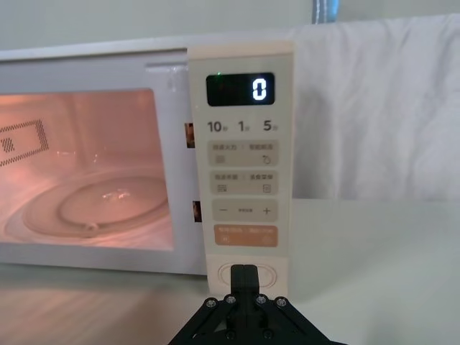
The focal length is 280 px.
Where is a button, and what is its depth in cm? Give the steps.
Location: (227, 210)
Edges: (213, 210), (277, 210)
Span in pixels = 277 − 213 = 64 px
True span ≈ 5.7 cm
Distance = focal length × true span / span in pixels = 280 × 5.7 / 64 = 24.9 cm
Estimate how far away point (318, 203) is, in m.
0.500
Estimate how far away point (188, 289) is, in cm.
31.9
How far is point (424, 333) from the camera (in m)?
0.259
